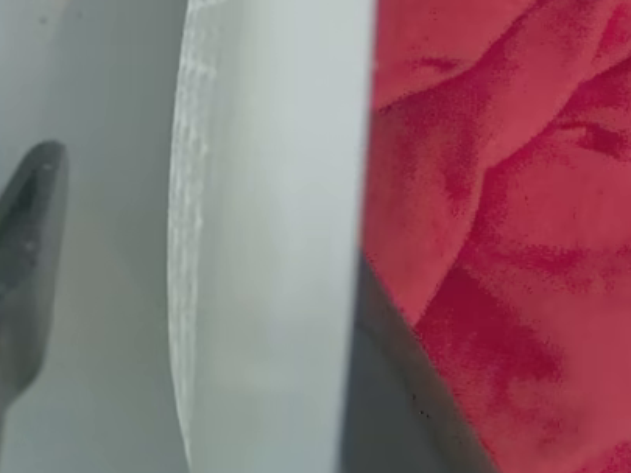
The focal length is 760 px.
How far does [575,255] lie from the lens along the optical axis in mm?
116

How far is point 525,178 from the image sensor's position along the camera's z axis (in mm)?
114

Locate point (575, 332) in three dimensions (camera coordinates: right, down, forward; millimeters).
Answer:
(35, 13, 115)

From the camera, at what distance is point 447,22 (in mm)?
97

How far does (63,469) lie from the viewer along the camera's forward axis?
0.716 ft

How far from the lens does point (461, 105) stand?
4.08 inches

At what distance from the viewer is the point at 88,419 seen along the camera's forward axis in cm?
21.7

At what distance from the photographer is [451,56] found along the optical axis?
0.322 ft

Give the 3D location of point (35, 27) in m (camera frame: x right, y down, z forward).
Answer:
(-0.072, -0.054, 0.186)

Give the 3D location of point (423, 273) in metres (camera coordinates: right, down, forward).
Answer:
(0.014, 0.005, 0.108)

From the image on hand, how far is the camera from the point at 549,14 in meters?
0.11

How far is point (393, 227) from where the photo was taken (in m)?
0.11
